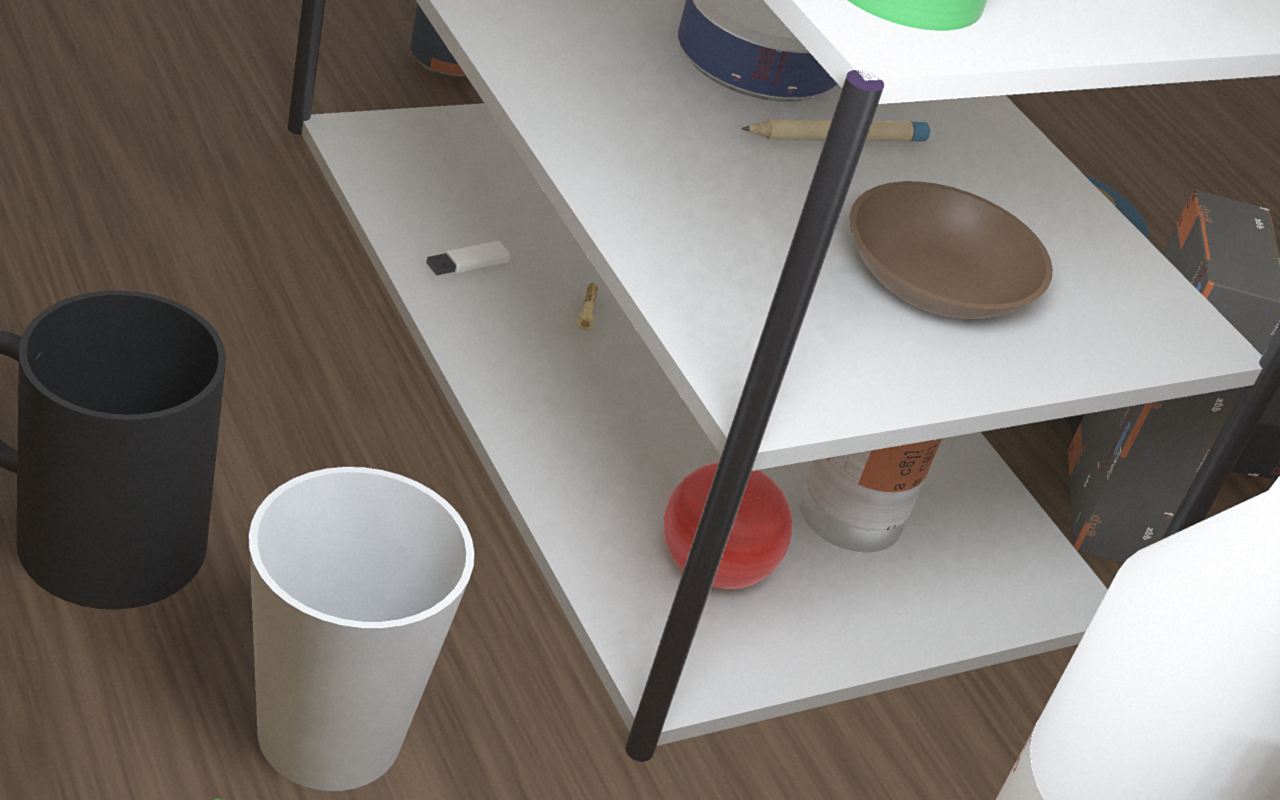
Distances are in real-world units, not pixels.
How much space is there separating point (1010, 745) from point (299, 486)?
1.167 feet

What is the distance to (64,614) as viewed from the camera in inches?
32.34

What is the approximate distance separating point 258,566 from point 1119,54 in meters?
0.364

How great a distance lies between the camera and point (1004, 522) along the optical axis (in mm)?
989

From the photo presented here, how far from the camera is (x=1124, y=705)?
609mm

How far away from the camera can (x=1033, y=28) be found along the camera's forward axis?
67.3 centimetres

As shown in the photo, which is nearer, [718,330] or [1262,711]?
[1262,711]

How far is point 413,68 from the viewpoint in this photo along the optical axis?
3.997ft

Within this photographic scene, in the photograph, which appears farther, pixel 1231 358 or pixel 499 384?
pixel 499 384

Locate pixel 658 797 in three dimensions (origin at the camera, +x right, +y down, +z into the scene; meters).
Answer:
(0.008, 0.170, 0.816)

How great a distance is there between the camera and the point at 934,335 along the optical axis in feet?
2.659

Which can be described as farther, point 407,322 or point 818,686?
point 407,322

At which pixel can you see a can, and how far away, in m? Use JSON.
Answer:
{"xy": [750, 51], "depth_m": 0.910}

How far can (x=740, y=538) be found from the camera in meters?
0.870

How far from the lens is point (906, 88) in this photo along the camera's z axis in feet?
2.064

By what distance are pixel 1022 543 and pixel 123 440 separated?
460 millimetres

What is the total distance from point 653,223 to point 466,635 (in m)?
0.204

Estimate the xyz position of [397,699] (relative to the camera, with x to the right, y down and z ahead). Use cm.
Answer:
(-9.5, 11.7, 74.7)

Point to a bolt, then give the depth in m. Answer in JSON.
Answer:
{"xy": [588, 308], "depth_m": 1.038}
